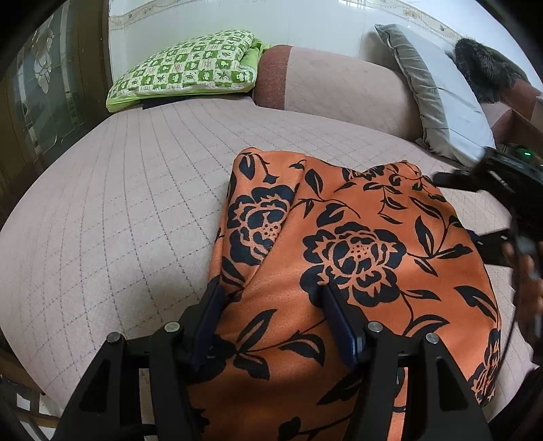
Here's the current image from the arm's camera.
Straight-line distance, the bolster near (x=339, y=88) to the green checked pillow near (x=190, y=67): 0.409 m.
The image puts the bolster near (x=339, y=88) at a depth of 0.441 m.
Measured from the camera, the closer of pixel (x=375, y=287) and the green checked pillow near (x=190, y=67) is pixel (x=375, y=287).
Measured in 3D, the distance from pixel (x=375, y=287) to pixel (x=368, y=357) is 0.060 m.
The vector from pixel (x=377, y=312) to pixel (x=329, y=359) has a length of 0.042 m.
